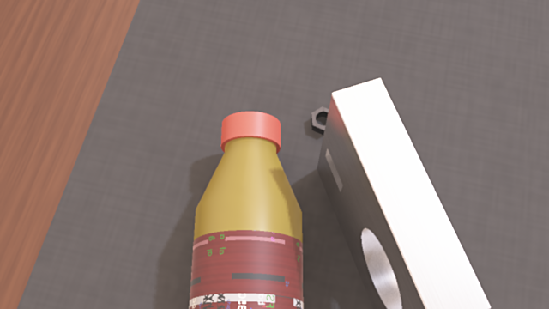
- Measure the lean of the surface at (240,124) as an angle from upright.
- about 72°
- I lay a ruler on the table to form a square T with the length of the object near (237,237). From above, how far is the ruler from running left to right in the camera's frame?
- about 1°
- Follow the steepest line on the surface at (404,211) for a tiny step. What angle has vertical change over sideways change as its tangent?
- about 0°
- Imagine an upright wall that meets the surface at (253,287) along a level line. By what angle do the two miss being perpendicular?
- about 9°
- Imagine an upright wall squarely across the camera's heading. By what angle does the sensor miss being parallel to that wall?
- about 67°
